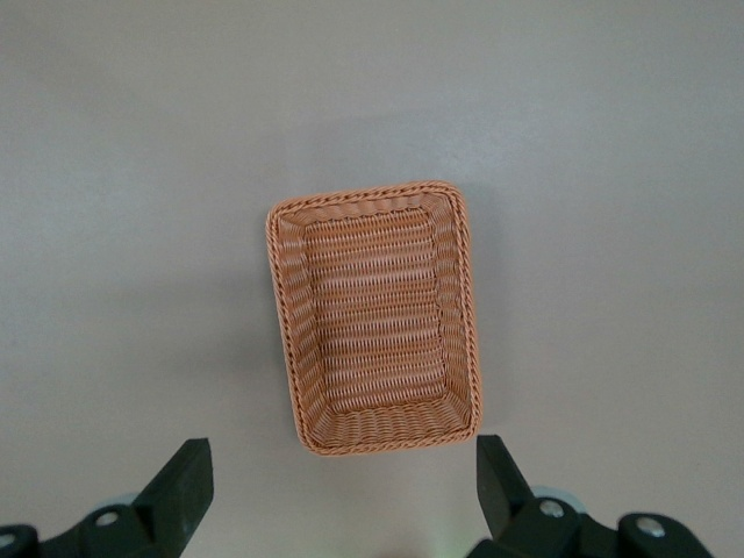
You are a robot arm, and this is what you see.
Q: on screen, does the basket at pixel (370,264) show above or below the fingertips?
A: Above.
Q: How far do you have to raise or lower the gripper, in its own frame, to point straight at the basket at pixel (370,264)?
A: 30mm up.
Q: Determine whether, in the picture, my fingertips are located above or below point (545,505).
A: Above.
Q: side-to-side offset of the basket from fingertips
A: 9mm right.
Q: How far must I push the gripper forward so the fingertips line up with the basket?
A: 446mm.
